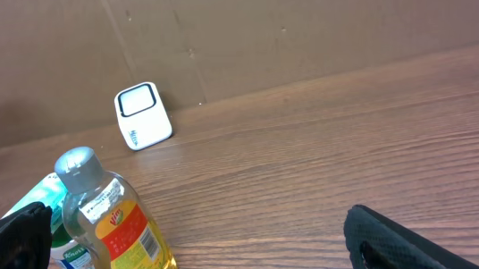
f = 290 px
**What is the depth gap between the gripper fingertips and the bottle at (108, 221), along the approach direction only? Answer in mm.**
98 mm

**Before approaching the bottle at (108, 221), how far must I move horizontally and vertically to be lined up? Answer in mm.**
77 mm left, 101 mm down

